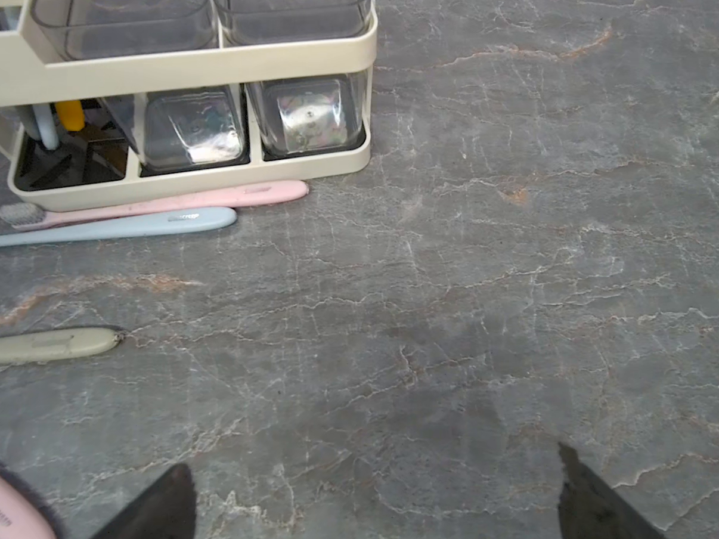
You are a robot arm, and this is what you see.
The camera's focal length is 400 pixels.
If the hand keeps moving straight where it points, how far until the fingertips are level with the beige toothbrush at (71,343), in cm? About 11.4 cm
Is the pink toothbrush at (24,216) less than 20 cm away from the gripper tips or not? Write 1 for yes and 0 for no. 0
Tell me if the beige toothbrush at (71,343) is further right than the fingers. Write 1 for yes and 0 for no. 0
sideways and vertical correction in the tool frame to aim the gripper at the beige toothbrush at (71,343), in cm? Left: 16.7 cm, then down: 4.7 cm
